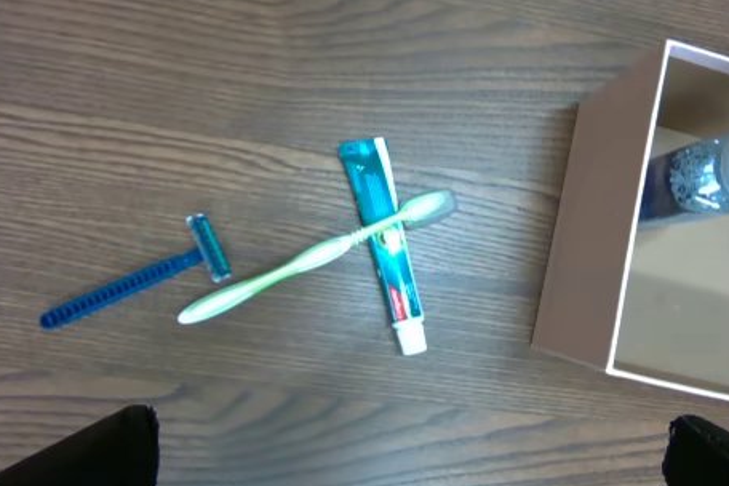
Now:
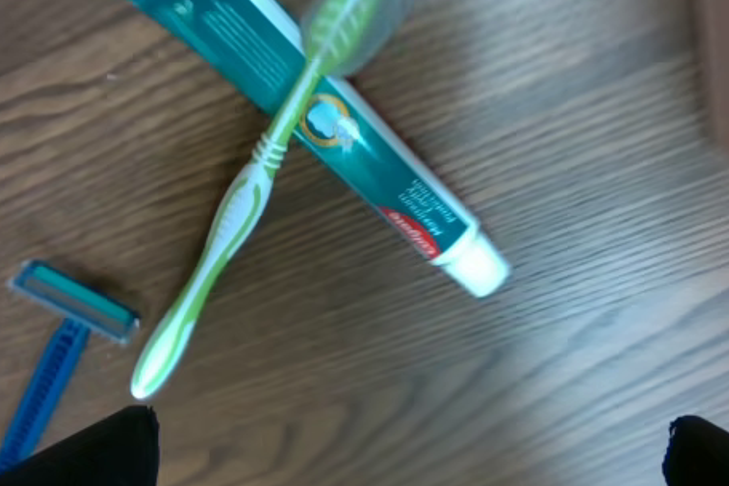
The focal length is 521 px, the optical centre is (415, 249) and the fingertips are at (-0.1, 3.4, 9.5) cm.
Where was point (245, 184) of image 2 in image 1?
[334, 243]
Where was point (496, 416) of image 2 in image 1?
[368, 450]
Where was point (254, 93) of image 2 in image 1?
[366, 212]
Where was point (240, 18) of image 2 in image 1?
[380, 183]
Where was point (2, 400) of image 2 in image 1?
[85, 280]
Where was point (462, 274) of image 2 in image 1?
[404, 337]
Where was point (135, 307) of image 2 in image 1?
[230, 268]
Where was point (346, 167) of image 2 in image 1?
[386, 259]
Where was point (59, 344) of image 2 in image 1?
[166, 265]
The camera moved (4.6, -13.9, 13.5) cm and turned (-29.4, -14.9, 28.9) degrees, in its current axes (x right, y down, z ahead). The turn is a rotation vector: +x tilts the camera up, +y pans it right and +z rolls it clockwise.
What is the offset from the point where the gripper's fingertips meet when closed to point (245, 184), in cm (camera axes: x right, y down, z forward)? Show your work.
Same point in image 1: (334, 243)
Lens distortion: small
With the camera's turn undone = (334, 243) rotated by (29.4, 14.9, -28.9) degrees = (400, -28)
Parallax in y = -28 - 184 = -212 px
Pixels from centre = -28 - 249 = -277 px
Depth = (focal length × move down - pixels from centre × move ahead) / parallax = (521 × (-13.9) - (-277) × 13.5) / (-212) = (-7241.9 - (-3739.5)) / (-212) = -3502.4 / (-212) = 16.5 cm
Right of the camera = (x - centre x) × depth / focal length = (245 - 415) × 16.5 / 521 = -5.4 cm
Down from the camera = (y - centre y) × depth / focal length = (184 - 249) × 16.5 / 521 = -2.1 cm
From the fingertips = (right, down, depth) - fingertips = (-5.4, -2.1, 16.5) - (-0.1, 3.4, 9.5) = (-5.3, -5.5, 7.0) cm
Is that point where the fingertips would close? no
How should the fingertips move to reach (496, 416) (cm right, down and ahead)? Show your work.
Same point in image 1: (368, 450)
Lens distortion: small
With the camera's turn undone = (368, 450) rotated by (29.4, 14.9, -28.9) degrees = (535, 147)
Parallax in y = 147 - 416 = -269 px
Pixels from centre = 147 - 249 = -102 px
Depth = (focal length × move down - pixels from centre × move ahead) / parallax = (521 × (-13.9) - (-102) × 13.5) / (-269) = (-7241.9 - (-1377)) / (-269) = -5864.9 / (-269) = 21.8 cm
Right of the camera = (x - centre x) × depth / focal length = (496 - 415) × 21.8 / 521 = 3.4 cm
Down from the camera = (y - centre y) × depth / focal length = (416 - 249) × 21.8 / 521 = 7.0 cm
From the fingertips = (right, down, depth) - fingertips = (3.4, 7.0, 21.8) - (-0.1, 3.4, 9.5) = (3.5, 3.6, 12.3) cm
Is that point where the fingertips would close? no
